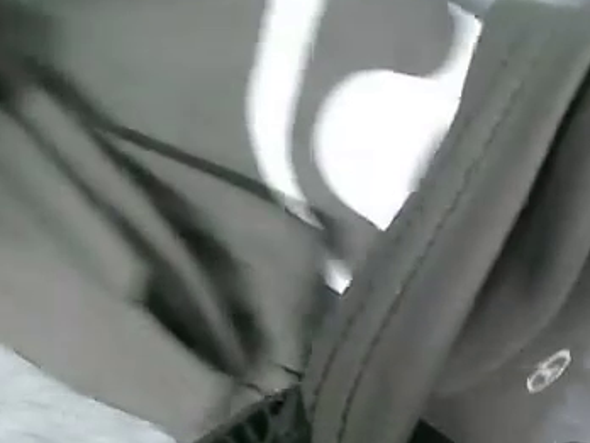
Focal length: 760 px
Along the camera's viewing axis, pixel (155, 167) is 0.192 metres out.
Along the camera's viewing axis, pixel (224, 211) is 0.192 metres out.
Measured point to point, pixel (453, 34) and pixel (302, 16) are 0.035 metres apart.
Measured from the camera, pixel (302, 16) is 0.181 metres away.
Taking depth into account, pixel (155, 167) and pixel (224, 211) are 0.019 metres apart.
